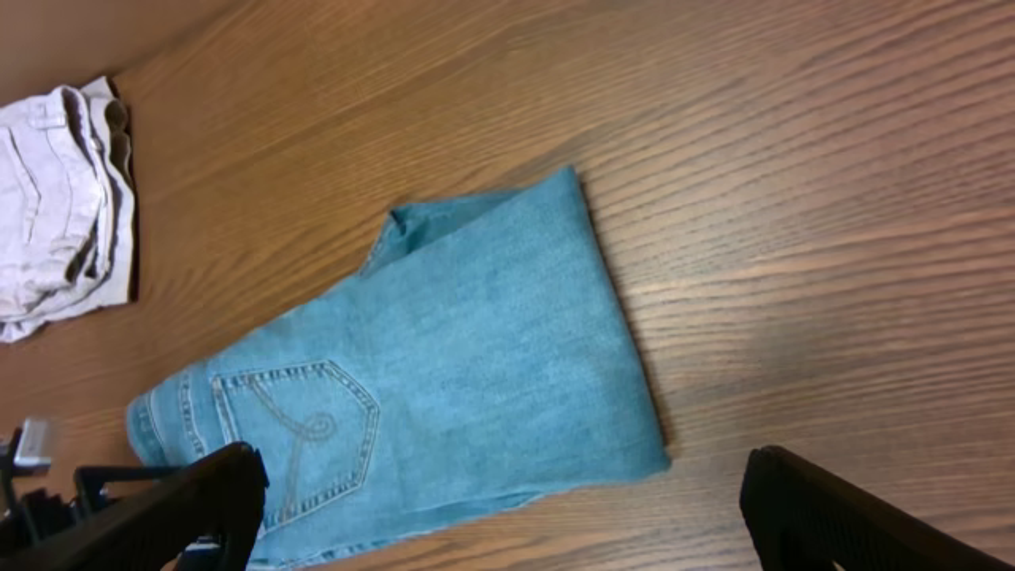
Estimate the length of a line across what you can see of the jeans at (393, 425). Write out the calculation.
True size ≈ 20.8 cm
Edges: (353, 274), (421, 532)
Size in the image = √((421 − 353)² + (532 − 274)²) = 267 px
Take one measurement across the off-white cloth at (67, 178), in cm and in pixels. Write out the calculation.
True size ≈ 25.4 cm
Edges: (67, 88), (67, 318)
Size in the image = 318 − 88 = 230 px
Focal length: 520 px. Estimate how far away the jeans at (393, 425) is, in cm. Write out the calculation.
Distance from the camera = focal length × true size ÷ size in the image = 520 × 20.8 ÷ 267 = 40.5 cm
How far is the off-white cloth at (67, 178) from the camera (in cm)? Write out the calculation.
Distance from the camera = focal length × true size ÷ size in the image = 520 × 25.4 ÷ 230 = 57.4 cm
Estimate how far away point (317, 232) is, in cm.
46.7
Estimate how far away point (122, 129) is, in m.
0.574
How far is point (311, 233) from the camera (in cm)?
47.0
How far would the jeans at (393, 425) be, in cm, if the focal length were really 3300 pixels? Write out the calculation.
Distance from the camera = focal length × true size ÷ size in the image = 3300 × 20.8 ÷ 267 = 257.1 cm
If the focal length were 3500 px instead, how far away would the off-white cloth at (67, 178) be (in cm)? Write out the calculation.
Distance from the camera = focal length × true size ÷ size in the image = 3500 × 25.4 ÷ 230 = 386.5 cm
